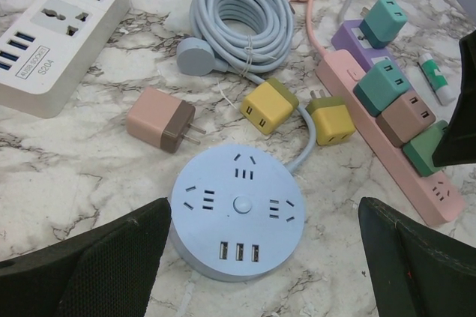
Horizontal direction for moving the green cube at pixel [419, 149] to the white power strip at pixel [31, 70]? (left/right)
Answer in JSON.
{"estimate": "left"}
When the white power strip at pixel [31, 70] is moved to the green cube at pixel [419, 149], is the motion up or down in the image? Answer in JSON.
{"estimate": "down"}
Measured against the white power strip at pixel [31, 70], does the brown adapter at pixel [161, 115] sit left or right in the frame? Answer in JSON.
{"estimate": "right"}
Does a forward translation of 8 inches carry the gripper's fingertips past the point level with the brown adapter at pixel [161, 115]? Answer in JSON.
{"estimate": true}
